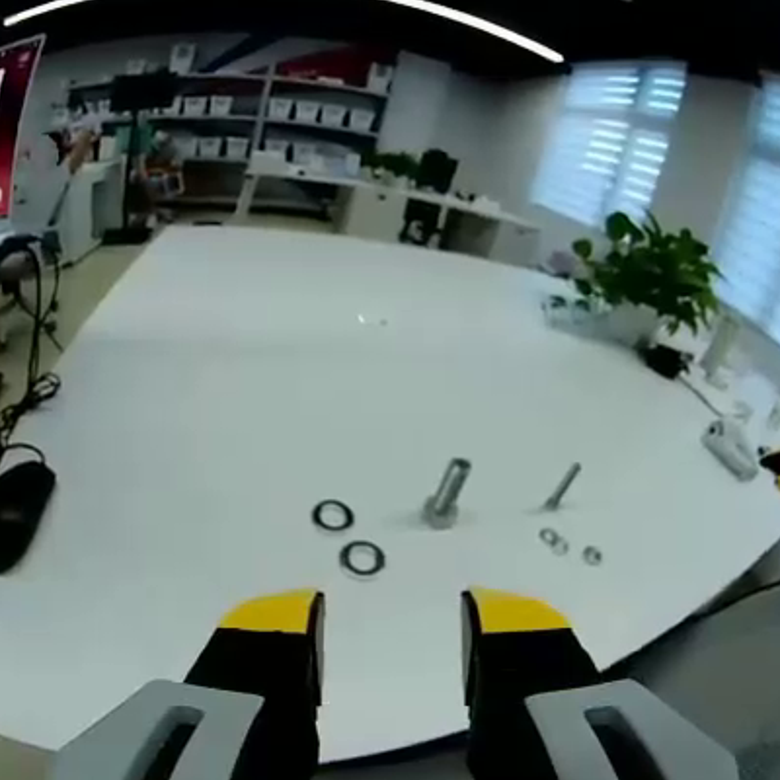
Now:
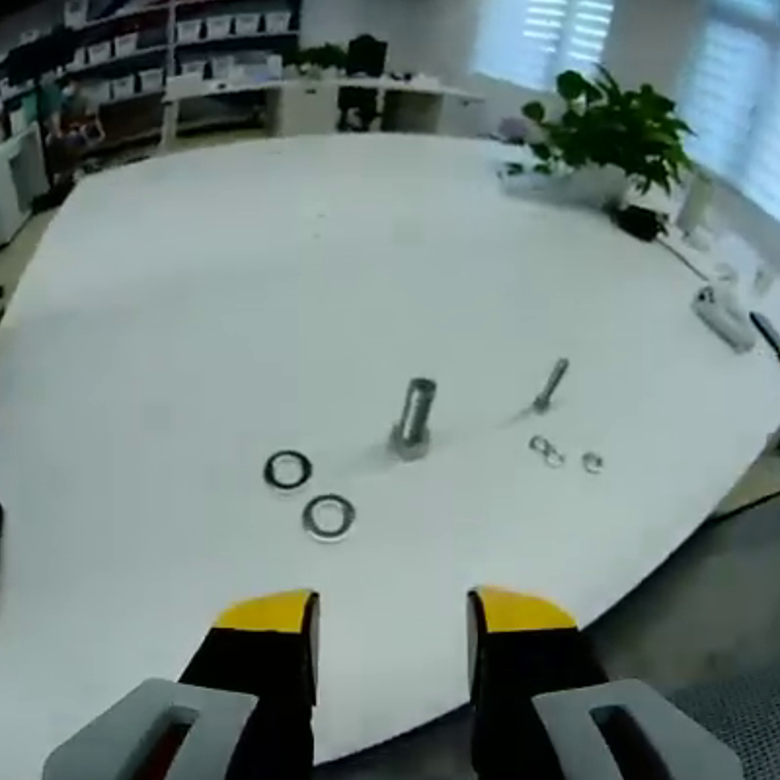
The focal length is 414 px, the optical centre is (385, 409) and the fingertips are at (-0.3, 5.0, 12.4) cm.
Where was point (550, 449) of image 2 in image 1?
[557, 540]
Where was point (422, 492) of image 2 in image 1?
[445, 555]
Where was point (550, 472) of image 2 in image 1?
[555, 559]
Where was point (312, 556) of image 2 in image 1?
[343, 587]
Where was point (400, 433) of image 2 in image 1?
[433, 504]
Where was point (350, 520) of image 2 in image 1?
[381, 565]
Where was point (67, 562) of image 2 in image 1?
[108, 541]
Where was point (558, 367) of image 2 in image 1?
[571, 470]
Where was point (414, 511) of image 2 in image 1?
[436, 569]
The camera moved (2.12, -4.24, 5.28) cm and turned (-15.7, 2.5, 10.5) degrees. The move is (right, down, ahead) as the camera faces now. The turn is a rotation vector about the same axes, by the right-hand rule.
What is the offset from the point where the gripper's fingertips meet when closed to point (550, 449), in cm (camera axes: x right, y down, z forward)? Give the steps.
In image 1: (557, 540)
Lens distortion: too large to triangulate
Estimated depth ≈ 33.7 cm
Right of the camera ≈ 14.3 cm
Down from the camera ≈ 3.5 cm
Offset = (right, down, depth) - fingertips = (14.3, 3.5, 33.7) - (-0.3, 5.0, 12.4) = (14.6, -1.5, 21.3) cm
Between the fingers? no
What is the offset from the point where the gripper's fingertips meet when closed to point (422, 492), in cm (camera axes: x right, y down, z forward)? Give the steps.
In image 1: (445, 555)
Lens distortion: too large to triangulate
Estimated depth ≈ 30.0 cm
Right of the camera = (x - centre x) * depth / focal length = (422 - 385) * 30.0 / 414 = 2.7 cm
Down from the camera = (y - centre y) * depth / focal length = (492 - 409) * 30.0 / 414 = 6.0 cm
Offset = (right, down, depth) - fingertips = (2.7, 6.0, 30.0) - (-0.3, 5.0, 12.4) = (3.0, 1.0, 17.6) cm
Between the fingers? no
